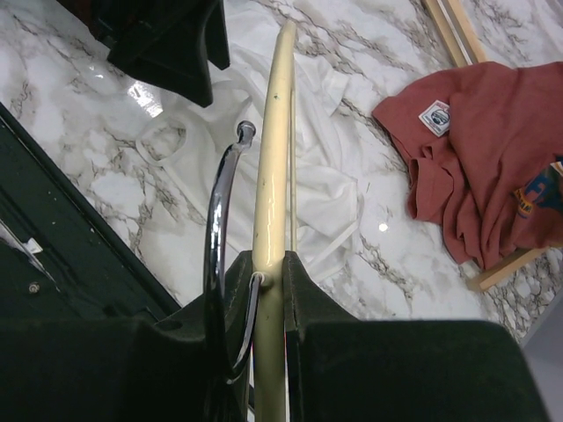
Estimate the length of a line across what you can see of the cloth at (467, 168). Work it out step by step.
Actual size ~ 23.9 cm
Edges: (467, 67), (467, 258)
Size in pixels = 258 - 67 = 191 px
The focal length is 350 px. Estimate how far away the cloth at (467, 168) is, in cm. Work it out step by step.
Distance from the camera = focal length * actual size / size in pixels = 350 * 23.9 / 191 = 43.8 cm
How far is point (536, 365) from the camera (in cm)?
45.2
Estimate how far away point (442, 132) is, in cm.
44.3
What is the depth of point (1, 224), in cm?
33.4
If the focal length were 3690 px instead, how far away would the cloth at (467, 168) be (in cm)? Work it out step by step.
Distance from the camera = focal length * actual size / size in pixels = 3690 * 23.9 / 191 = 461.7 cm
